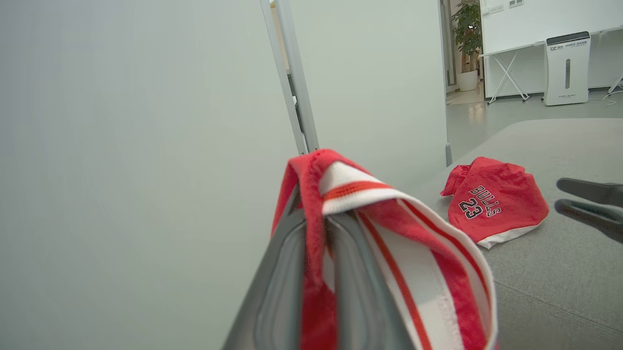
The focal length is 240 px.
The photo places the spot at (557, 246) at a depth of 36.2 centimeters.
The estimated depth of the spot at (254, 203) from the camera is 65.5 centimeters.
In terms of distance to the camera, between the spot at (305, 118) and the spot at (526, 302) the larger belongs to the spot at (305, 118).
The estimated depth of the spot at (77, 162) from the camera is 42.0 centimeters.
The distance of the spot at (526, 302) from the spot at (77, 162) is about 77.7 centimeters.
